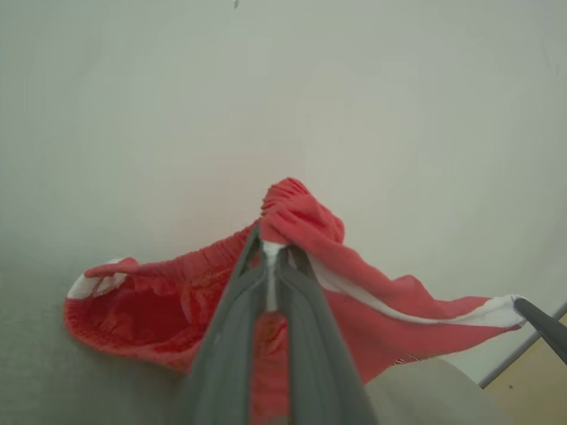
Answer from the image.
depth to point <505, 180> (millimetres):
538
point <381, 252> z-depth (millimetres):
493
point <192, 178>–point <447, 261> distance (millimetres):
529
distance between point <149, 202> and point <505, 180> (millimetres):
606
